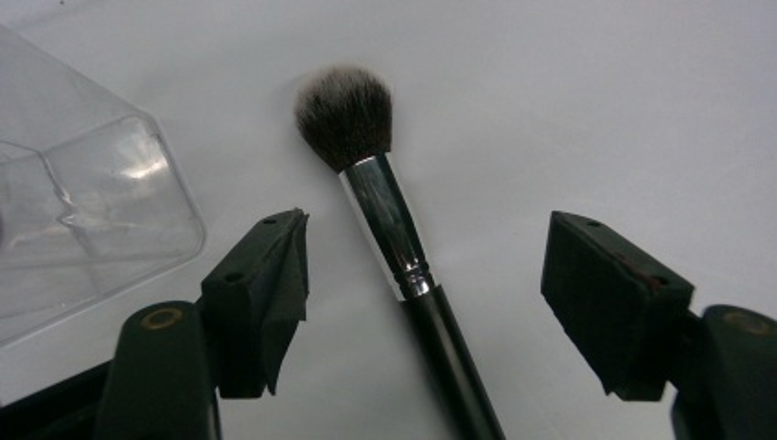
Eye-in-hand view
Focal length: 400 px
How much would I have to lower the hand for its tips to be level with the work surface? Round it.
4 centimeters

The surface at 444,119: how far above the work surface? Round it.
0 centimeters

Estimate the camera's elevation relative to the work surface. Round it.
16 centimeters

